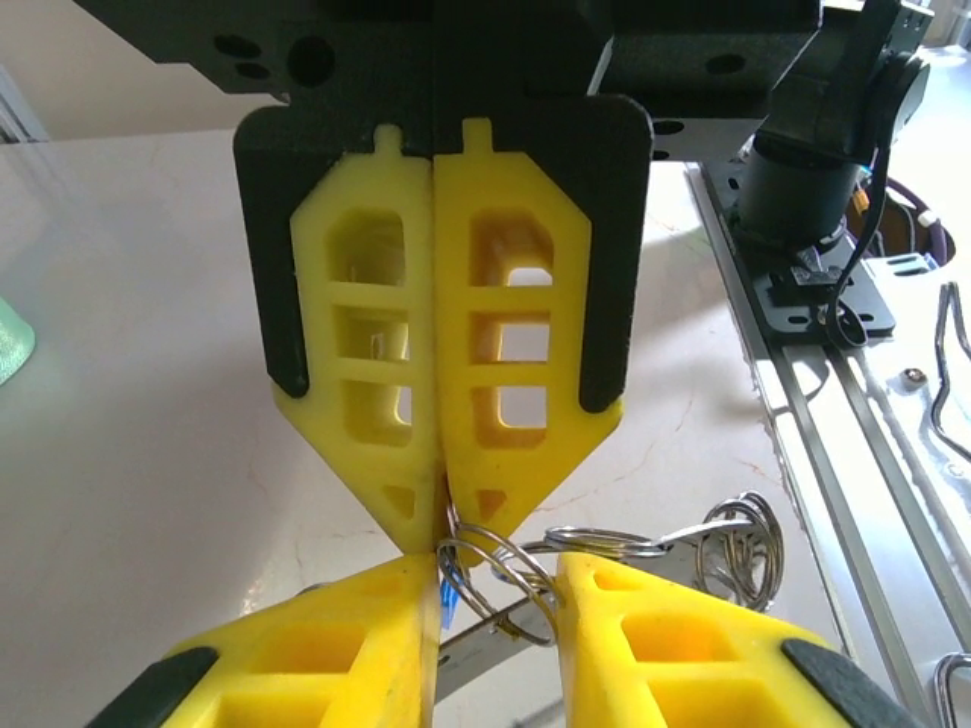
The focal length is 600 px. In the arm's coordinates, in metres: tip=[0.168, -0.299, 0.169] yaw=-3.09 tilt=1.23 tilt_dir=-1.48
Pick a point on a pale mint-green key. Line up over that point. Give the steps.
Pale mint-green key: at (18, 340)
Spot straight below the gripper: (496, 585)
Gap right in the picture: about -0.319 m
Gap up in the picture: about 0.234 m
Picture right, in the arm's axes = (cos(yaw), sin(yaw)) = (cos(-3.09), sin(-3.09)) = (-0.999, -0.052)
Picture up, in the arm's axes = (-sin(yaw), cos(yaw)) = (0.052, -0.999)
Move = gap right * picture right + gap up * picture up = -0.319 * (-0.999, -0.052) + 0.234 * (0.052, -0.999) = (0.331, -0.217) m
New position = tip + move = (0.168, -0.299) + (0.331, -0.217) = (0.499, -0.516) m
Distance to move = sqrt(0.331^2 + (-0.217)^2) = 0.396 m
Lined up before the move (within 0.02 m)? 0.396 >= 0.02, so no
